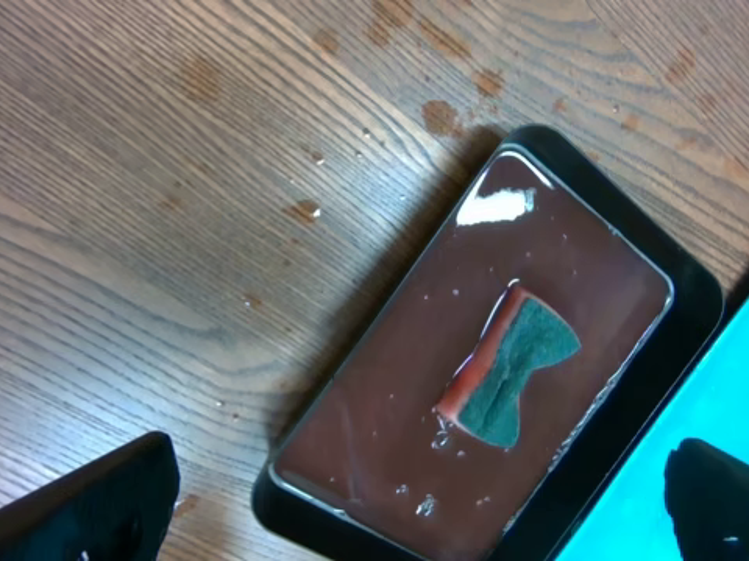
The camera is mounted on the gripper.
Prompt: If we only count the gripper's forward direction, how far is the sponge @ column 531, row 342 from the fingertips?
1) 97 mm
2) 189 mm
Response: 2)

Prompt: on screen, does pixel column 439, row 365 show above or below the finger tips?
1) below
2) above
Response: 2)

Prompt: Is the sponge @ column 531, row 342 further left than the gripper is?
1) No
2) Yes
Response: 1)

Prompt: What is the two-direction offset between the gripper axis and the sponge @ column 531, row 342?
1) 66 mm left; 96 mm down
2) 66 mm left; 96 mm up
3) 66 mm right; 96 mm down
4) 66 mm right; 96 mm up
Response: 3)

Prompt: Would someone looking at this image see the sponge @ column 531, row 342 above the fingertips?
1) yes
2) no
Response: 1)

